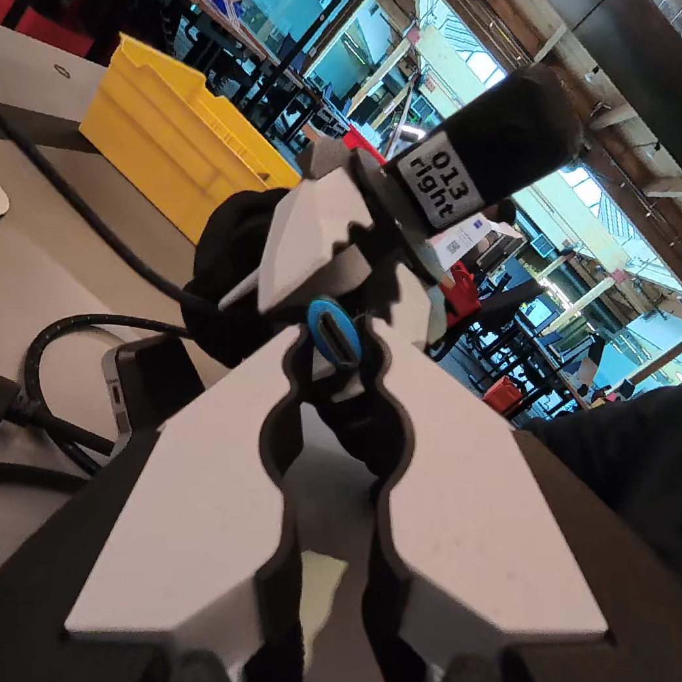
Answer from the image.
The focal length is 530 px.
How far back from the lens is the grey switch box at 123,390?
Estimated at 0.204 meters.
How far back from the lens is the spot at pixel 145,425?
Estimated at 0.206 meters.
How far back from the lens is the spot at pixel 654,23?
Estimated at 3.768 meters.
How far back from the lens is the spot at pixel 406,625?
Estimated at 0.069 meters.
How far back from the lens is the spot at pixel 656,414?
Estimated at 0.441 meters.
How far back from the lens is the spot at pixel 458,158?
Estimated at 0.256 meters.
